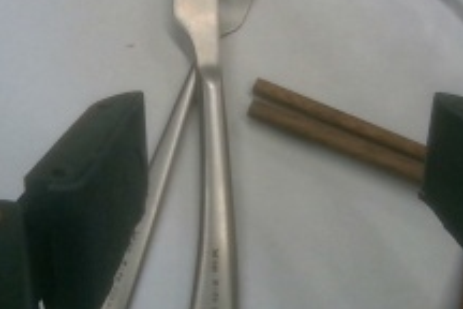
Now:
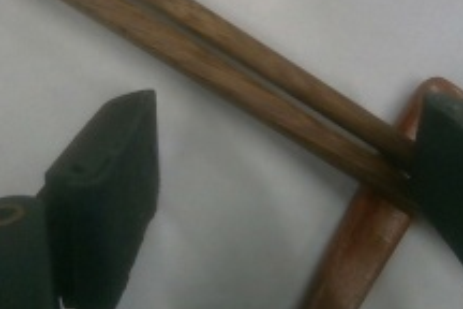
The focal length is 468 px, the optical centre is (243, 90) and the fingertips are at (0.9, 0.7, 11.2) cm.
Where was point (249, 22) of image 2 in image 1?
[390, 125]
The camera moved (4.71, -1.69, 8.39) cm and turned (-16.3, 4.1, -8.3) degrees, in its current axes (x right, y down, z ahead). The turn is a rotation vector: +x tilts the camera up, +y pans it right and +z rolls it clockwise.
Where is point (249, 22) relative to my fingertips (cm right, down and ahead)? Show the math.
Match in image 1: (390, 125)
Lens distortion: small
With the camera's turn undone = (390, 125) rotated by (16.3, -4.1, 8.3) degrees = (359, 10)
Parallax in x = 359 - 249 = 110 px
Pixels from centre = 359 - 243 = 116 px
Depth = (focal length * move right - pixels from centre * move ahead) / parallax = (468 * 4.71 - 116 * 8.39) / 110 = (2204.28 - 973.24) / 110 = 1231.04 / 110 = 11.2 cm
Right of the camera = (x - centre x) * depth / focal length = (249 - 243) * 11.2 / 468 = 0.1 cm
Down from the camera = (y - centre y) * depth / focal length = (22 - 90) * 11.2 / 468 = -1.6 cm
Offset = (right, down, depth) - fingertips = (0.1, -1.6, 11.2) - (0.9, 0.7, 11.2) = (-0.8, -2.3, 0.0) cm
If I closed now, would that point be between the fingertips? no
